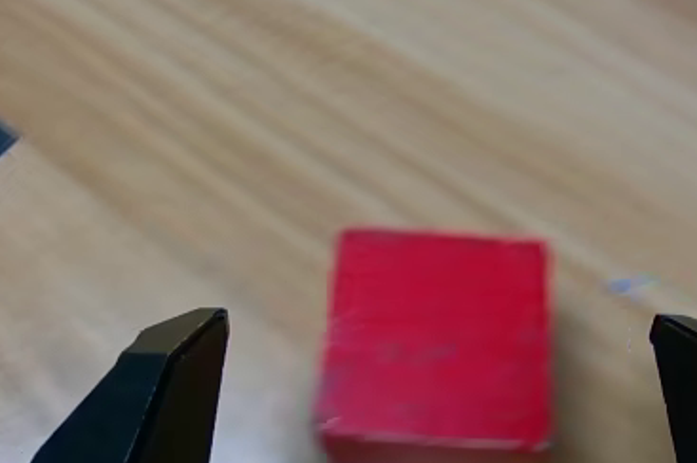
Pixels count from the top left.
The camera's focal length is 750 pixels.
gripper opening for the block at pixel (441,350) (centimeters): 3.8
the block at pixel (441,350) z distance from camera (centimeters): 12.8
